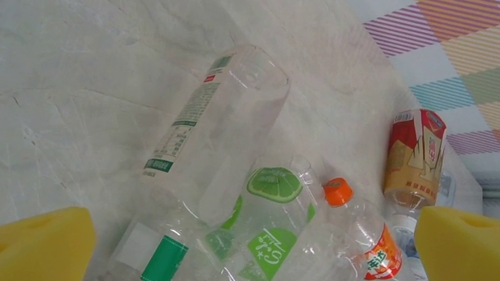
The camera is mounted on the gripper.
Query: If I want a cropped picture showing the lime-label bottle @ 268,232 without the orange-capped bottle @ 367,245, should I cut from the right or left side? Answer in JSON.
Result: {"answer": "right"}
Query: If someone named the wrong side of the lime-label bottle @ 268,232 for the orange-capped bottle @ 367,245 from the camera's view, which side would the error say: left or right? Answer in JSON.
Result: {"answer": "left"}
